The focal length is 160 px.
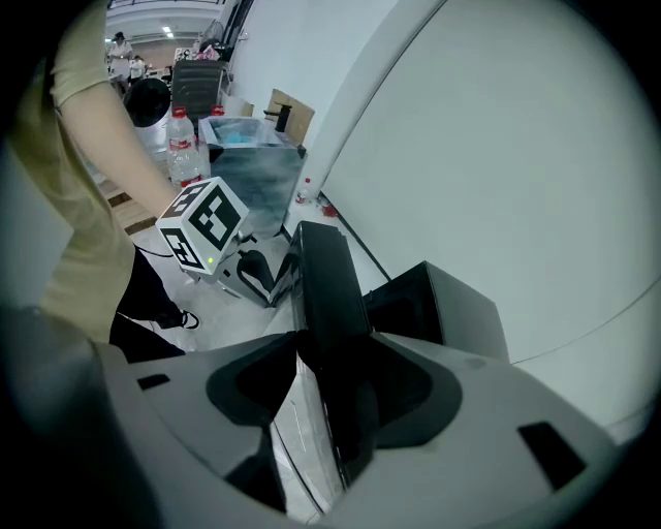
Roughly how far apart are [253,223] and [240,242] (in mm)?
1002

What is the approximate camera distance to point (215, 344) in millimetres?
772

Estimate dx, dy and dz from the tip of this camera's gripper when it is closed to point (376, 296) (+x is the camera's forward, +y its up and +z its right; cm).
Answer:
(14.0, -0.8, 7.7)

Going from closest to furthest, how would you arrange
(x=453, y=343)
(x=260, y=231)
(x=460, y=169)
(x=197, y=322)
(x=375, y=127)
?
1. (x=453, y=343)
2. (x=460, y=169)
3. (x=375, y=127)
4. (x=197, y=322)
5. (x=260, y=231)

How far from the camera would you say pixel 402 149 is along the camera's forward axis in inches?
26.04

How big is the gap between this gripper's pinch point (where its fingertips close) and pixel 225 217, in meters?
0.155

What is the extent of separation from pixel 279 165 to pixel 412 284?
2.959ft

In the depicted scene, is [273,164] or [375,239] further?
[375,239]

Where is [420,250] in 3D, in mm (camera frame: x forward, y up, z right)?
(792, 44, 480)

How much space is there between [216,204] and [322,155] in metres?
0.962

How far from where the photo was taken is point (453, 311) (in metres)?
0.161

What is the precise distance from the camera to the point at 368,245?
1041 millimetres

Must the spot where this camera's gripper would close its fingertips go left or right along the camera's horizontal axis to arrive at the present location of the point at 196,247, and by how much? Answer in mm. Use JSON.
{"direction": "left", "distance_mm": 122}

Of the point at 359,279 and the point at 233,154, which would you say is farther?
the point at 359,279

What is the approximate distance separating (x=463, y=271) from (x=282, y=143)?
1164 millimetres

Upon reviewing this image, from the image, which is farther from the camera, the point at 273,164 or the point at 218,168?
the point at 273,164

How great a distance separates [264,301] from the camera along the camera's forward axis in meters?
0.237

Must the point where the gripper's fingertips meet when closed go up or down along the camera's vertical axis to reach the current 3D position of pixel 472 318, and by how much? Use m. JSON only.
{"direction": "down", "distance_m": 0.037}

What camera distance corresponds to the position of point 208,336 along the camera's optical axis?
0.774 meters

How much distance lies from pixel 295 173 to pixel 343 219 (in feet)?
1.707

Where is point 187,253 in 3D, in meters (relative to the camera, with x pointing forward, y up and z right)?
(0.129, 0.005, -0.153)

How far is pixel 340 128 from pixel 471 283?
111.4 cm

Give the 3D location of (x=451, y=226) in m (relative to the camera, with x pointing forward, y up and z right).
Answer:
(0.637, 0.153, 0.567)

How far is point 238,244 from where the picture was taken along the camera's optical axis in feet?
0.627

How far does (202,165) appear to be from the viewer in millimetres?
701

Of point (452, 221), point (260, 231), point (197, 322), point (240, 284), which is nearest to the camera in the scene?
point (240, 284)

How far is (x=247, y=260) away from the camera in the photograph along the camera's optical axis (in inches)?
8.74
